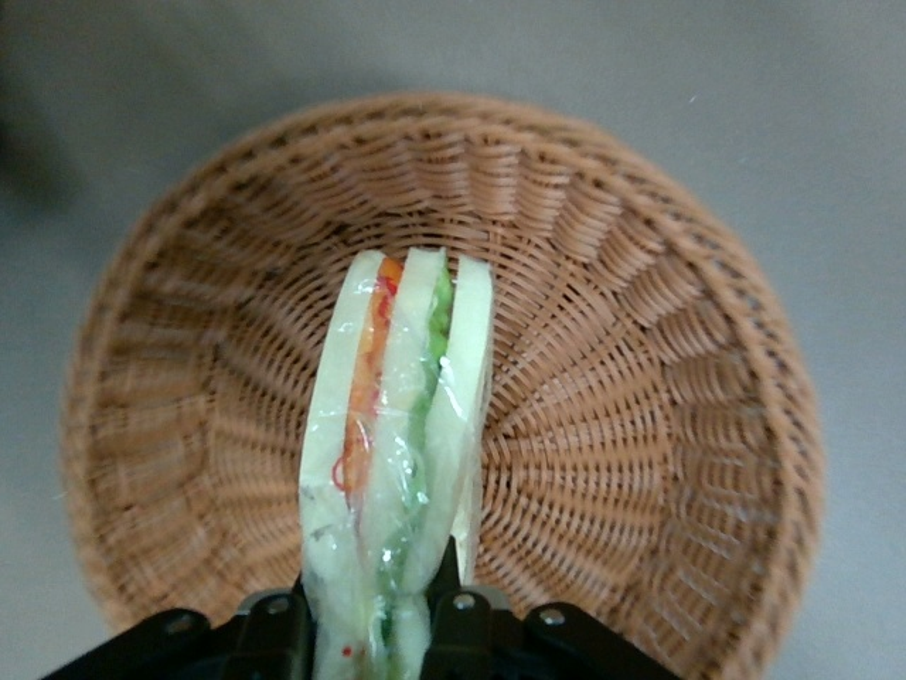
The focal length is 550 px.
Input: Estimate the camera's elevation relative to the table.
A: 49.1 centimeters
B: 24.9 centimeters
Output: B
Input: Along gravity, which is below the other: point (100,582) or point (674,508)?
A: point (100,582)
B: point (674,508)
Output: B
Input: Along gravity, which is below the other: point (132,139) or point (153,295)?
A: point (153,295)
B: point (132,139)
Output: B
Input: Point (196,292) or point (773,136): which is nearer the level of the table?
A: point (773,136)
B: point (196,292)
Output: A
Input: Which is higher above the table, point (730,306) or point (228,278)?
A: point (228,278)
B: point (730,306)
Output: B
